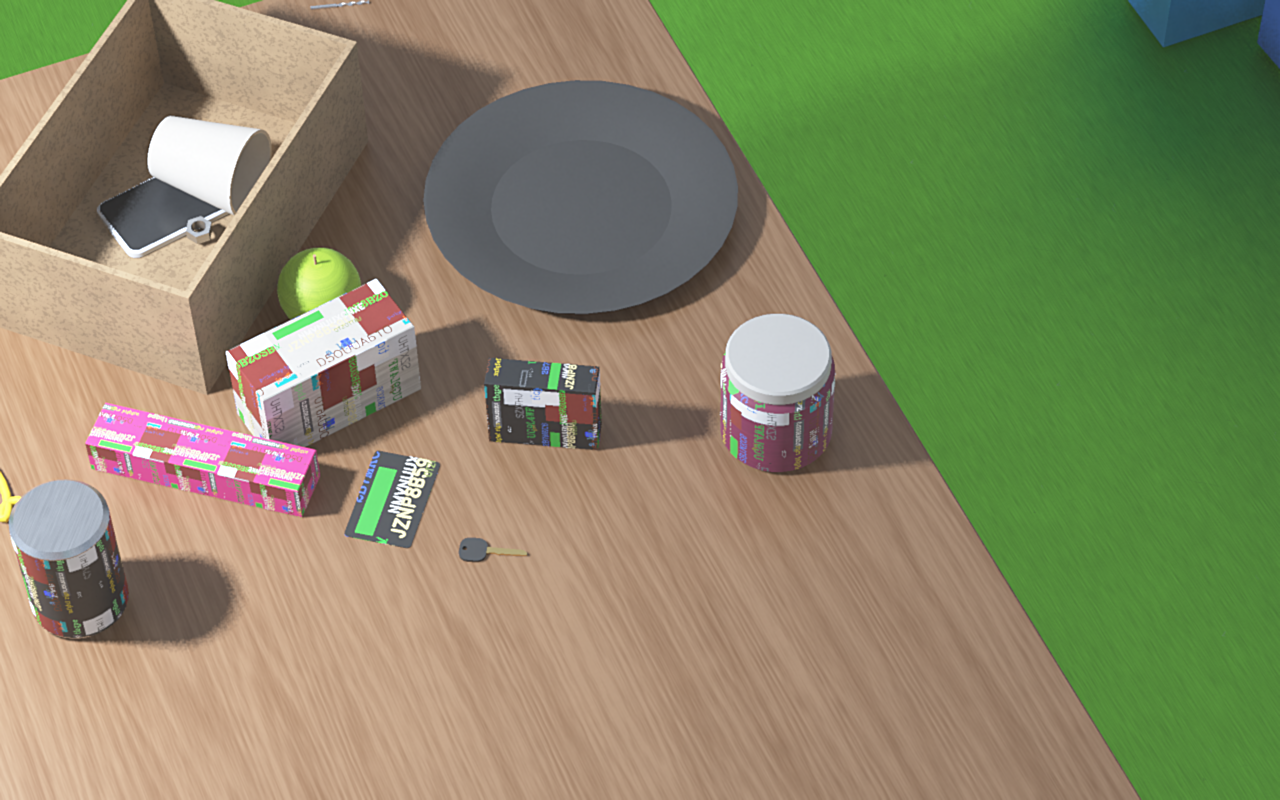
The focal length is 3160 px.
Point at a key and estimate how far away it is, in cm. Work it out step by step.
Location: (481, 550)
Endpoints: (459, 548), (526, 555)
Span in the image = sqrt((526 - 459)^2 + (555 - 548)^2) = 67 px
Actual span: about 5.2 cm
Depth = focal length * actual span / span in the image = 3160 * 5.2 / 67 = 245.3 cm
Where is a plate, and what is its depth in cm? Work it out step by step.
Location: (580, 196)
Endpoints: (424, 196), (737, 196)
Span in the image = 737 - 424 = 313 px
Actual span: about 26.2 cm
Depth = focal length * actual span / span in the image = 3160 * 26.2 / 313 = 264.5 cm
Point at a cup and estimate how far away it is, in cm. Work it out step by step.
Location: (209, 159)
Endpoints: (157, 128), (259, 177)
Span in the image = sqrt((259 - 157)^2 + (177 - 128)^2) = 113 px
Actual span: about 9.7 cm
Depth = focal length * actual span / span in the image = 3160 * 9.7 / 113 = 271.3 cm
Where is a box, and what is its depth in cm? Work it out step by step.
Location: (543, 403)
Endpoints: (485, 399), (600, 408)
Span in the image = sqrt((600 - 485)^2 + (408 - 399)^2) = 115 px
Actual span: about 9.1 cm
Depth = focal length * actual span / span in the image = 3160 * 9.1 / 115 = 250.1 cm
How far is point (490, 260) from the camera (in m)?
2.610
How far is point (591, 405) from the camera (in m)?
2.455
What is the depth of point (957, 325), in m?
3.477
